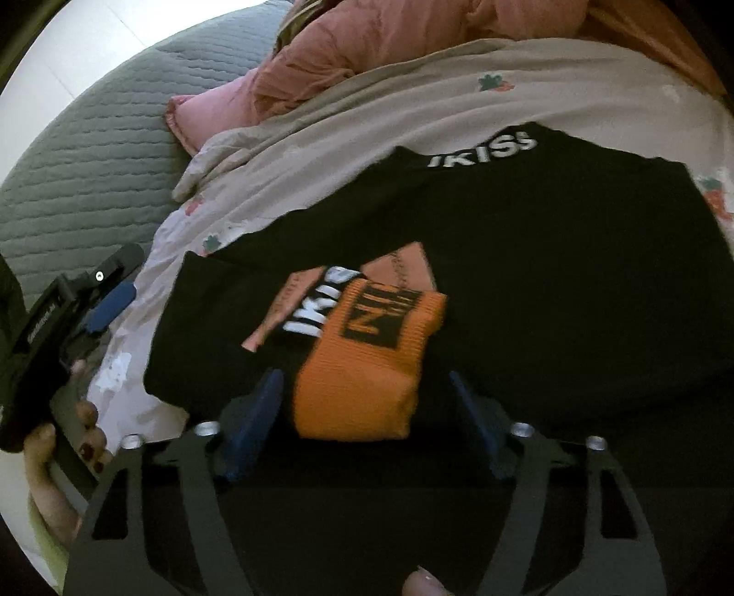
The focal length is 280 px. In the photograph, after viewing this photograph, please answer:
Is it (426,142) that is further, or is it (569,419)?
(426,142)

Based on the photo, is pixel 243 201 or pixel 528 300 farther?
pixel 243 201

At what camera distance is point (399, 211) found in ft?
0.637

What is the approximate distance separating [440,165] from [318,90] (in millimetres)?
343

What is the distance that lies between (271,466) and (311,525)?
0.137ft

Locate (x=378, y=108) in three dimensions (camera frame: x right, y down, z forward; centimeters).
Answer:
(1.9, -26.5, 32.0)

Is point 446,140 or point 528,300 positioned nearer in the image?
point 528,300

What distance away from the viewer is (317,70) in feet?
1.143

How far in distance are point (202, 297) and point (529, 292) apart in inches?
9.13

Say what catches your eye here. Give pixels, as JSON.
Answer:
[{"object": "orange knit cuff", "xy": [362, 372]}]

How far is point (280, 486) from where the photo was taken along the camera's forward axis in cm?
12.2

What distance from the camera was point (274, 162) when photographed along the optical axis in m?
0.390

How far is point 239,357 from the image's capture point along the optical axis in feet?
0.532

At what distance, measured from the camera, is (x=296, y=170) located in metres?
0.316

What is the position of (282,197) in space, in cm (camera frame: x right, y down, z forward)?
(-9.8, -12.4, 30.9)

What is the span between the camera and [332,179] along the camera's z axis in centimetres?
27.7

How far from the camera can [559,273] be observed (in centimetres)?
11.7

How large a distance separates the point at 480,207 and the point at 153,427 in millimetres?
328
